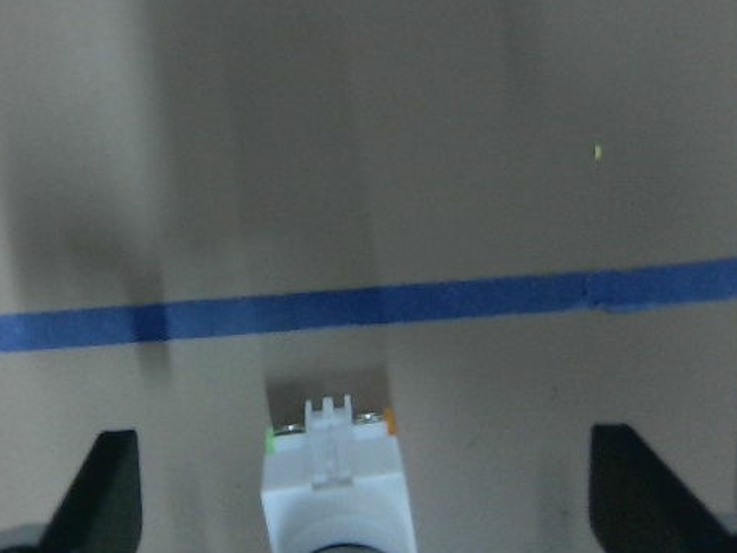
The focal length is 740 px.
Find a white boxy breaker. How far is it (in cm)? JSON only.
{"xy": [334, 483], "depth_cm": 15.8}
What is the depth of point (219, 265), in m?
0.178
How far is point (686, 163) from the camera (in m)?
0.172
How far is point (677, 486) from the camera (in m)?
0.119
